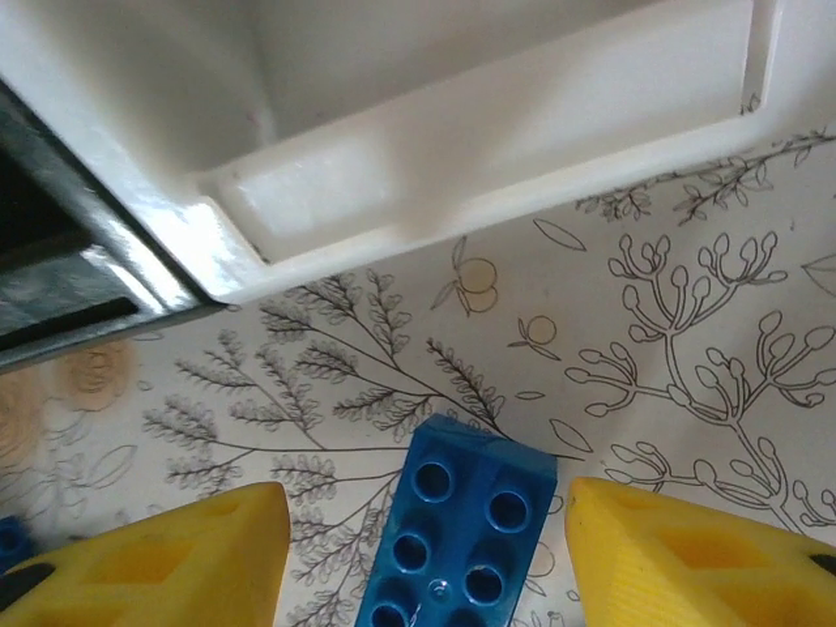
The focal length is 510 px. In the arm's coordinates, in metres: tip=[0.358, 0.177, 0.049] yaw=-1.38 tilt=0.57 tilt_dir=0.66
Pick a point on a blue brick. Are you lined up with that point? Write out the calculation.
Blue brick: at (457, 524)
Where the gripper would land: (443, 489)
Gap right in the image ≈ 0.003 m
Gap up in the image ≈ -0.008 m
Image right, in the arm's axes = (cos(yaw), sin(yaw)) = (cos(-1.38), sin(-1.38)) = (0.190, -0.982)
Image up, in the arm's axes = (-sin(yaw), cos(yaw)) = (0.982, 0.190)
Move = gap right · image right + gap up · image up = 0.003 · (0.190, -0.982) + (-0.008) · (0.982, 0.190) = (-0.007, -0.004) m
Target = tip + move = (0.358, 0.177) + (-0.007, -0.004) = (0.351, 0.173) m
Length of the move = √((-0.007)² + (-0.004)²) = 0.008 m
Lined up (within 0.02 m)? 0.008 < 0.02, so yes
